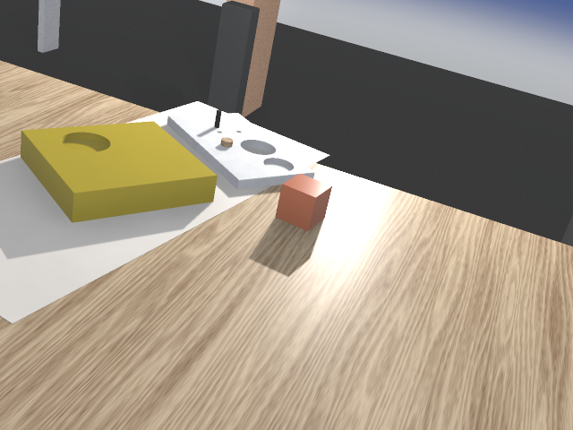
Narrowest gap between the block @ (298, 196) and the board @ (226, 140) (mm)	43
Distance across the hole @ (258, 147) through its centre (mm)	41
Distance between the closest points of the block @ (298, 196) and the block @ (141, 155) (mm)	63
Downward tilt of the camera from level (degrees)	27
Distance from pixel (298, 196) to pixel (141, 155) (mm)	158
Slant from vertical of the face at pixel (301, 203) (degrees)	0
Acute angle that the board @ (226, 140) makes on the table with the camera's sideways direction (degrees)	57
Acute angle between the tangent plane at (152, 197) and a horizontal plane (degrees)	90
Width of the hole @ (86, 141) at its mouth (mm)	47
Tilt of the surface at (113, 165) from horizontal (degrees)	0
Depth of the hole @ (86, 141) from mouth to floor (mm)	7
